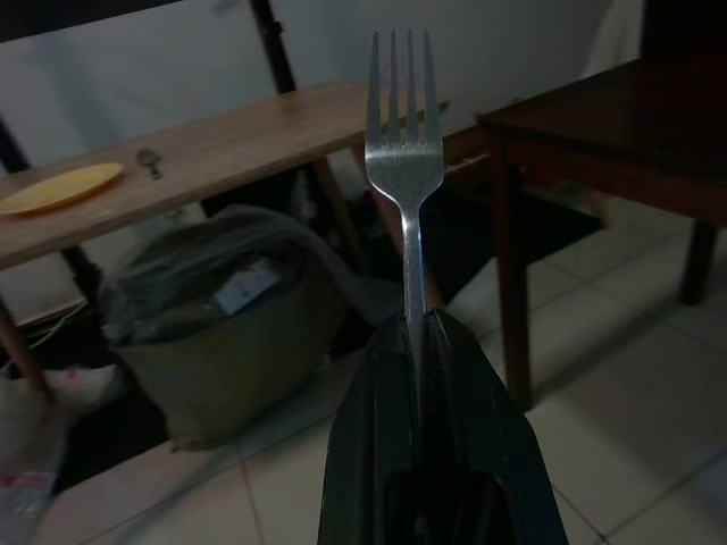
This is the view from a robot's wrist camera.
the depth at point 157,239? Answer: The camera is 108.7 centimeters from point 157,239.
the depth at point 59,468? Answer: The camera is 113.1 centimeters from point 59,468.
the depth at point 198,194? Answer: The camera is 64.3 centimeters from point 198,194.
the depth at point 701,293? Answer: The camera is 106.4 centimeters from point 701,293.
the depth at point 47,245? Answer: The camera is 59.9 centimeters from point 47,245.
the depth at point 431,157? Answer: The camera is 12.6 centimeters from point 431,157.
